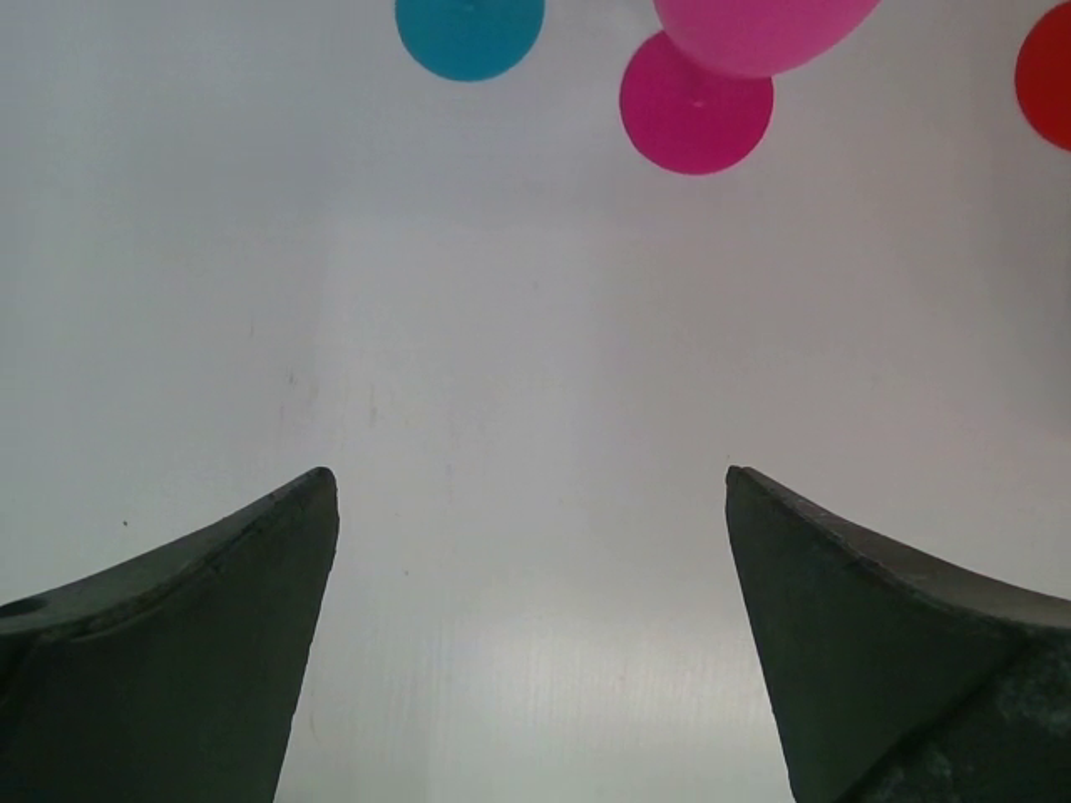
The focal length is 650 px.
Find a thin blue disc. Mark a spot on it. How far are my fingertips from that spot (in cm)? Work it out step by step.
Where the fingertips would meet: pixel (530, 484), depth ≈ 14.9 cm
Thin blue disc: pixel (466, 40), depth ≈ 32.4 cm
Ahead = object depth - fingertip depth = 32.4 - 14.9 = 17.5 cm
Right of the fingertips ≈ -3.5 cm
Down from the fingertips ≈ -20.0 cm
Straight-line distance = √(ahead² + right² + down²) = √(17.5² + (-3.5)² + (-20.0)²) = 26.8 cm
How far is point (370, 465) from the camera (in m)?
0.336
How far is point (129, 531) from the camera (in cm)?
34.5
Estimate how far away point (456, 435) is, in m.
0.333
